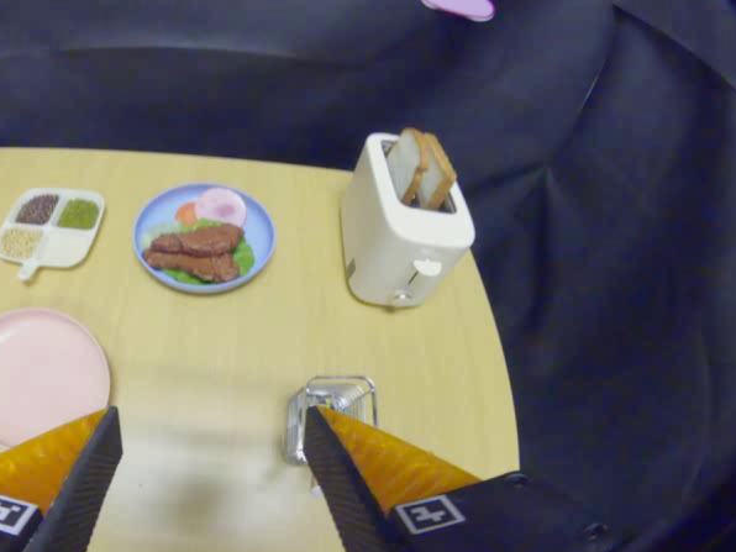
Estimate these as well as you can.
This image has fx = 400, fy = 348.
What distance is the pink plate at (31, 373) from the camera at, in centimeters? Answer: About 33.9 cm from the camera.
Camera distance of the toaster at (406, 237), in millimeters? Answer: The toaster at (406, 237) sits about 469 mm away.
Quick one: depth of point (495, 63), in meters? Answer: 0.691 m or so.
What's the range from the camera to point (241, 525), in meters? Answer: The camera is 0.344 m from point (241, 525).
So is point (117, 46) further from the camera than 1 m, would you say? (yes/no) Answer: No
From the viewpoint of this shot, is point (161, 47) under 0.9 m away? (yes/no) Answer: Yes
